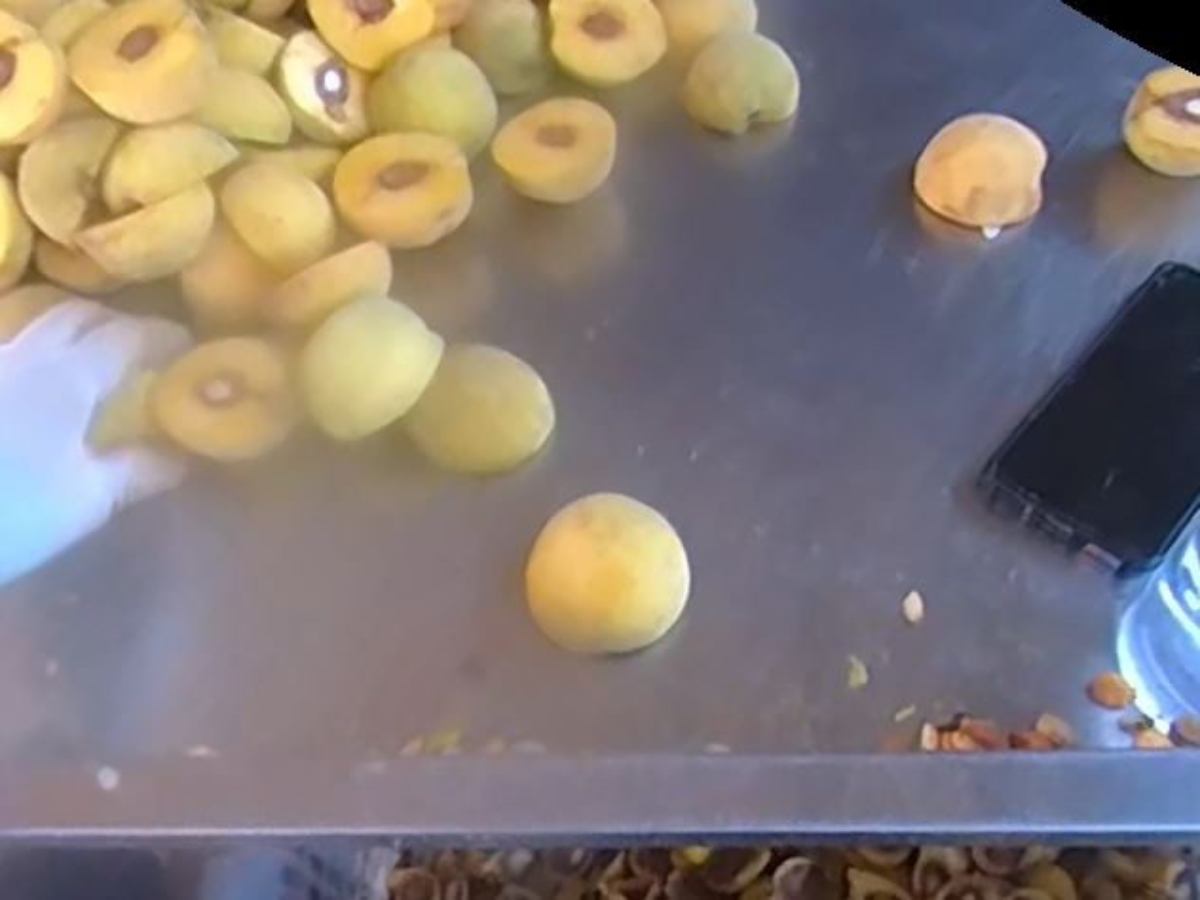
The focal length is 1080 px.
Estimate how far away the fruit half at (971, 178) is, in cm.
56.0
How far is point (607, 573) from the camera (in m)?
0.418
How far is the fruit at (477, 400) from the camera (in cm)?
49.1
